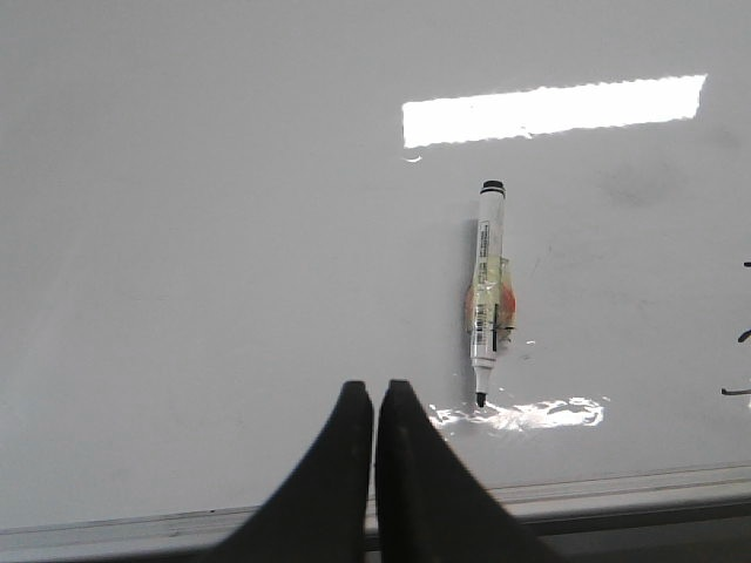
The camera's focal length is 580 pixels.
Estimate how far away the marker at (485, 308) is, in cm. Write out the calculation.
True span ≈ 13.6 cm
Endpoints: (481, 406), (491, 181)
Span in the image = √((491 − 481)² + (406 − 181)²) = 225 px
Distance from the camera = focal length × true span ÷ span in the image = 580 × 13.6 ÷ 225 = 35.1 cm
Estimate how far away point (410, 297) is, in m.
0.362
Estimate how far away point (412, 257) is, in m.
0.371
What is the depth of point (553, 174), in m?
0.392
